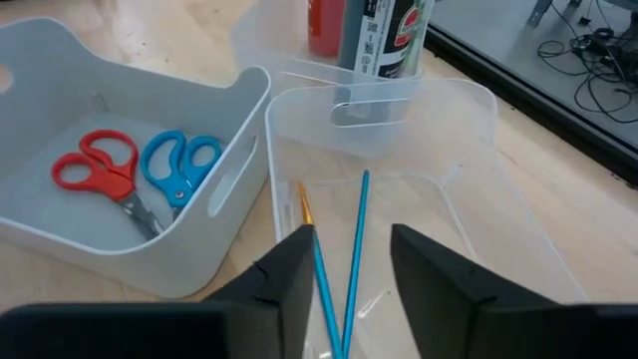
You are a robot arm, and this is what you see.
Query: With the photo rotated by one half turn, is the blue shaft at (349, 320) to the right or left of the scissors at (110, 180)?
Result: Left
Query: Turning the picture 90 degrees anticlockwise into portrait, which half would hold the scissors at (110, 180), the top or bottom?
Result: Bottom
